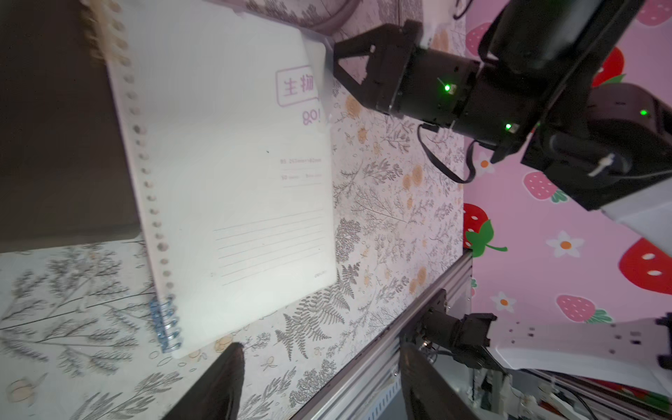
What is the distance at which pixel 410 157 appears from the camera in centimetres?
42.6

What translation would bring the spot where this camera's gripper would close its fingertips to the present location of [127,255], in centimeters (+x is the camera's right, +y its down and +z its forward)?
(-14.9, -2.4, 8.0)

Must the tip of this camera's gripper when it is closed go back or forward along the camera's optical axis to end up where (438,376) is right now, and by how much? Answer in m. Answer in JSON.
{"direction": "back", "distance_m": 0.022}

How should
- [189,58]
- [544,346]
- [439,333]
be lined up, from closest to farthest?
[189,58], [544,346], [439,333]

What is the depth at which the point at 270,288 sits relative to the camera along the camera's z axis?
0.260 m

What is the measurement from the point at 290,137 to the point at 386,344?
0.369 meters

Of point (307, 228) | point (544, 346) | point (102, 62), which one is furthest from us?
point (544, 346)

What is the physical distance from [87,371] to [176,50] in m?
0.231

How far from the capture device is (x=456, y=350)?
459 mm

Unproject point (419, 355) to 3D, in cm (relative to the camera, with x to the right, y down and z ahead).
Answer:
(3.3, 4.6, 8.4)

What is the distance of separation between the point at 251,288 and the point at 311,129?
0.178 metres

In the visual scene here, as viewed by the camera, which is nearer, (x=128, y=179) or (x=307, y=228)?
(x=128, y=179)

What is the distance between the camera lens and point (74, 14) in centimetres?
14.7

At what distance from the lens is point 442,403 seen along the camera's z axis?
0.209 feet

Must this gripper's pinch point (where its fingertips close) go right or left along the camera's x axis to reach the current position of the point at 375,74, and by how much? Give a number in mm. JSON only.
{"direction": "right", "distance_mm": 43}

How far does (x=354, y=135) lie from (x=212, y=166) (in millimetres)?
191

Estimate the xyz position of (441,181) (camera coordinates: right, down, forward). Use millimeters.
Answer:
(255, -76, 525)

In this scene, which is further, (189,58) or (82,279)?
(189,58)

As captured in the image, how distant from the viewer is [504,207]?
605mm

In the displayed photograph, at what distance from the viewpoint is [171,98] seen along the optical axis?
0.183 m

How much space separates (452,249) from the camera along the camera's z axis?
601 millimetres

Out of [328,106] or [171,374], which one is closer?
[171,374]

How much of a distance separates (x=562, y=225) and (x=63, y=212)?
803 mm

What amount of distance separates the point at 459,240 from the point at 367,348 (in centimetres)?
39.5

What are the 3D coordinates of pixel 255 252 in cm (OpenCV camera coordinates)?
(-7.5, 3.3, 24.3)

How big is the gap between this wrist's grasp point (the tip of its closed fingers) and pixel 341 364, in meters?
0.302

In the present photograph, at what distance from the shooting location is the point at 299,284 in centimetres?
28.7
